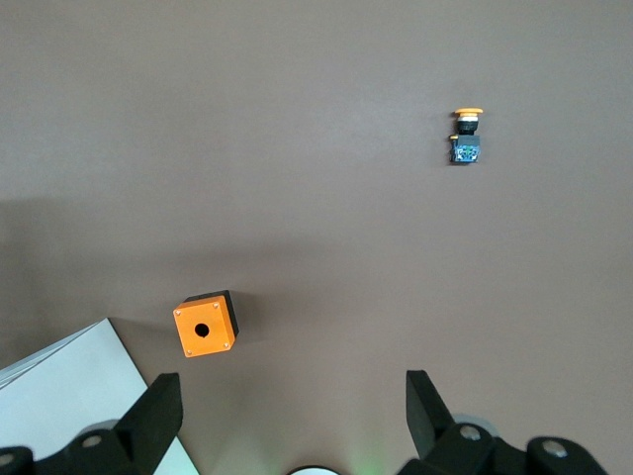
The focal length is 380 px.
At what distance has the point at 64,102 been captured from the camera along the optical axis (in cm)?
58.1

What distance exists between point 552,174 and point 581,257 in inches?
5.65

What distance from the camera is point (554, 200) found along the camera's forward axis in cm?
59.1

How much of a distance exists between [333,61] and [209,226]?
0.315 m

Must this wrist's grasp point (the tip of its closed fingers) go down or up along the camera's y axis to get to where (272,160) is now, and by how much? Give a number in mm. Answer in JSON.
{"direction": "up", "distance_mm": 180}

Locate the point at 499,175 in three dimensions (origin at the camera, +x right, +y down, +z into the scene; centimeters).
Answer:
(27.9, -9.8, 58.7)

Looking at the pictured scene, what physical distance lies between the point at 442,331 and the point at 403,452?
0.773 ft

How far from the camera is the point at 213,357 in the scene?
645mm

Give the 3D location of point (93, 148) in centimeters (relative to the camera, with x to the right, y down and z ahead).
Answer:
(-35.1, -14.1, 59.2)

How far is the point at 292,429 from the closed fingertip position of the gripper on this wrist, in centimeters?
57.3

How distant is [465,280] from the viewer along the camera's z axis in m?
0.616

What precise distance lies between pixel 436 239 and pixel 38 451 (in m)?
0.583

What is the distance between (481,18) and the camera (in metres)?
0.549

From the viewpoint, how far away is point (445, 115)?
22.59 inches

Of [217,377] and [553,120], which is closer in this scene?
[553,120]

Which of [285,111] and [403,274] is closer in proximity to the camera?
[285,111]

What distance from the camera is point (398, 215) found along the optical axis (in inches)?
23.63

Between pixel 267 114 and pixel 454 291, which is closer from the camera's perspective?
pixel 267 114

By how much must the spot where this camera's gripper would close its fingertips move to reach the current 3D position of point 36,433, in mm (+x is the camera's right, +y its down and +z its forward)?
(-312, 163, 271)

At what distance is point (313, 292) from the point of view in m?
0.623

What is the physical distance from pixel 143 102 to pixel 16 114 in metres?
0.201

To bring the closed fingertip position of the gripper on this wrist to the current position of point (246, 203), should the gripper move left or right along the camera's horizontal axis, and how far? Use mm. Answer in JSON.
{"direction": "left", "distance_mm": 102}

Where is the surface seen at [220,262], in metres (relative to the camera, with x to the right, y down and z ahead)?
(-0.159, 0.038, 0.618)

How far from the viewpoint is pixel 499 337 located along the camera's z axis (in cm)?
63.1

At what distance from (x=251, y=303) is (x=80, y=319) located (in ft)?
0.956
